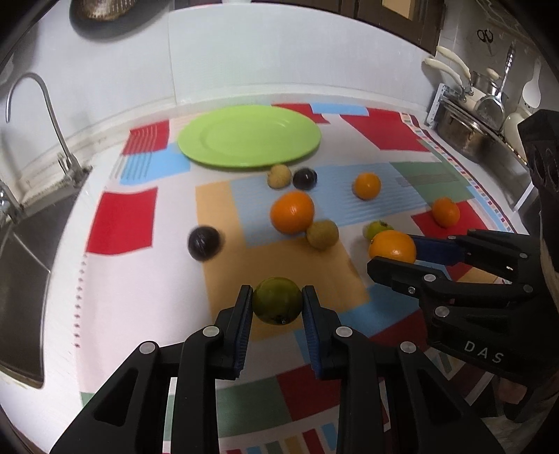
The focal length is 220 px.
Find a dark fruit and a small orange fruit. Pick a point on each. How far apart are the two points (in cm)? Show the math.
Dark fruit: pixel (204, 241), depth: about 16.2 cm
Small orange fruit: pixel (292, 213), depth: about 17.4 cm
Gap across the image: about 7.3 cm
Depth gap = 17.4 - 16.2 = 1.2 cm
Total distance = sqrt(gap across the image^2 + depth gap^2) = sqrt(7.3^2 + 1.2^2) = 7.4 cm
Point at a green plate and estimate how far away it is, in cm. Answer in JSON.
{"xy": [237, 136], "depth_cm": 30.4}
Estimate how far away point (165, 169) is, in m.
0.256
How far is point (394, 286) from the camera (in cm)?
11.4
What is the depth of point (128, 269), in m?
0.164
